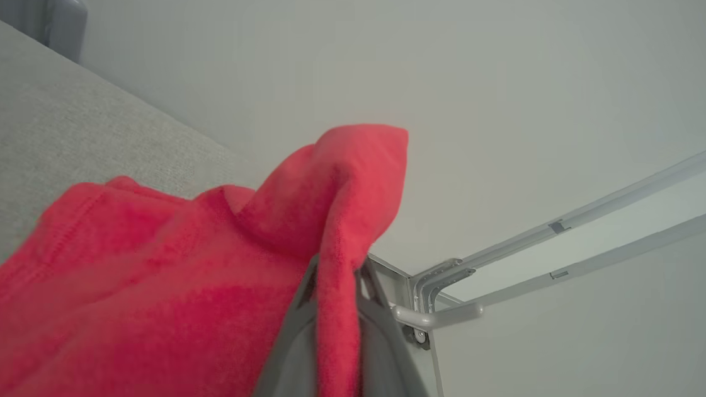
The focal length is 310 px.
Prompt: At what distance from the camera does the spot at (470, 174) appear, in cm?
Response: 62.5 centimetres

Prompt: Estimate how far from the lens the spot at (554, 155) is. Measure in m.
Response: 0.600 metres

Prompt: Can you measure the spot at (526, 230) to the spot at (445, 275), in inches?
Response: 8.6 inches

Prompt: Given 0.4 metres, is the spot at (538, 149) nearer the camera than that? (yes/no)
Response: No

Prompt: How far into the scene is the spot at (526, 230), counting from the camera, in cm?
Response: 73.0 centimetres

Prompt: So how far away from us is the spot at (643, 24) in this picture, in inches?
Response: 18.1 inches

